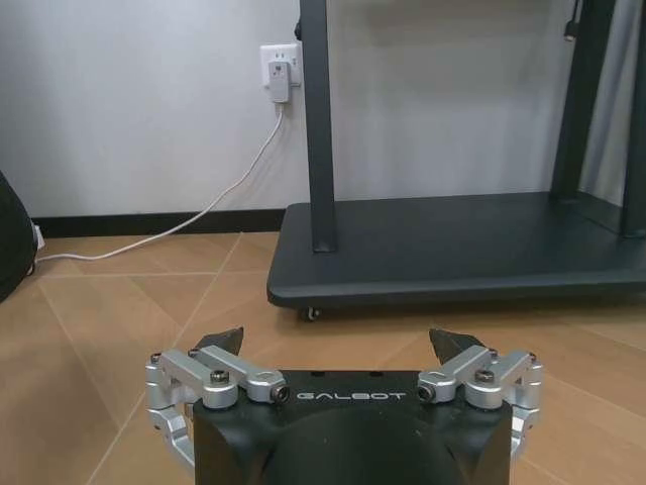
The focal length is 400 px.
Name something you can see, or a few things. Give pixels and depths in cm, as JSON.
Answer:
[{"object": "wall socket", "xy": [266, 55], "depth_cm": 86.5}]

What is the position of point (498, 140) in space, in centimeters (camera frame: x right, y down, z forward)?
(41.7, -24.3, 91.5)

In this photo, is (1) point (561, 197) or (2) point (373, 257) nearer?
(2) point (373, 257)

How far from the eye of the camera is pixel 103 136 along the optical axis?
95.9 cm

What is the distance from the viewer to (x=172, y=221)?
40.35 inches

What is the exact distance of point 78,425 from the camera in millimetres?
460

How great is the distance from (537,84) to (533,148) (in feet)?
0.457

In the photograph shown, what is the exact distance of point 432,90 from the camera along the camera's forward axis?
880 mm

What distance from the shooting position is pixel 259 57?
2.860 ft

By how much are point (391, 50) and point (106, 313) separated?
777mm

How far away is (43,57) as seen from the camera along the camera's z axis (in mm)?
894

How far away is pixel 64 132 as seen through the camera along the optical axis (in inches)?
37.76

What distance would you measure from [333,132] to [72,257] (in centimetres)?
68.4

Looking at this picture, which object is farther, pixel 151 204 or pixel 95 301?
pixel 151 204

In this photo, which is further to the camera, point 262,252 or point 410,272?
point 262,252

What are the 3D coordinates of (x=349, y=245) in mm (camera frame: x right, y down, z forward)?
(54, -1, 698)

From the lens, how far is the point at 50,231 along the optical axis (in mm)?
1052

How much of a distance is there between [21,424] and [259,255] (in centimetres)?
51.6
